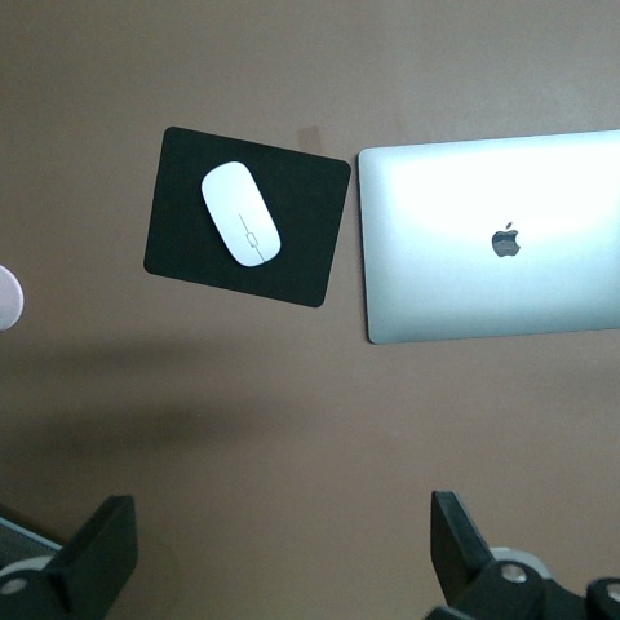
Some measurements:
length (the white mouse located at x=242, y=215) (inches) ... 4
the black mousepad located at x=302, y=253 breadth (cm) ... 21
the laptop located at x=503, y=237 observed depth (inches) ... 21
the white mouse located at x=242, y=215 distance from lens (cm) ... 52
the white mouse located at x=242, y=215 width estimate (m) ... 0.06
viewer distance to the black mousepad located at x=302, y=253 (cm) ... 55
